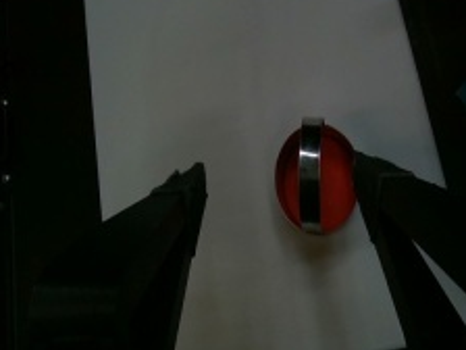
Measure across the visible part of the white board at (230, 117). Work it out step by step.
Actual span: about 26.9 cm
Opposite edges: (96, 145), (416, 80)
Span in pixels = sqrt((416 - 96)^2 + (145 - 80)^2) = 327 px
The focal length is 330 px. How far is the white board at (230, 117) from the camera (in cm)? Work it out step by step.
Depth = focal length * actual span / span in pixels = 330 * 26.9 / 327 = 27.1 cm
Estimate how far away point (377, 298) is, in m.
0.223
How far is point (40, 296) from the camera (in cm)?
7.1
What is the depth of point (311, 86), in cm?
25.2
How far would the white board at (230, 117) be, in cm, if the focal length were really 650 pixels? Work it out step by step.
Depth = focal length * actual span / span in pixels = 650 * 26.9 / 327 = 53.5 cm
